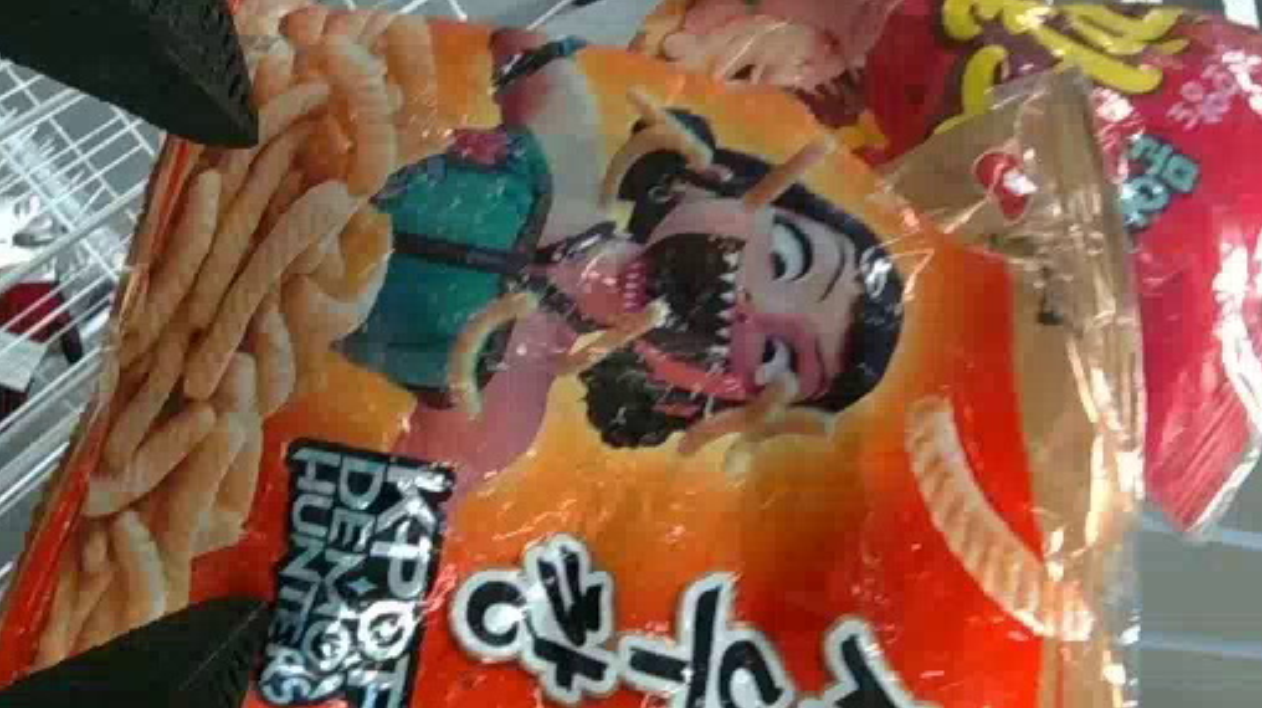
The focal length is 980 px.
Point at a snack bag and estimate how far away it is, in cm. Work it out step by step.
Pixel: (667, 478)
Edge pixels: (132, 266), (1118, 549)
Apparent size = √((1118 − 132)² + (549 − 266)²) = 1026 px
Actual size ≈ 18.7 cm
Distance = focal length × actual size ÷ apparent size = 980 × 18.7 ÷ 1026 = 17.9 cm
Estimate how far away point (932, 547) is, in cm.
16.2
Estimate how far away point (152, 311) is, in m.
0.18
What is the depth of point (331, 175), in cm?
18.5
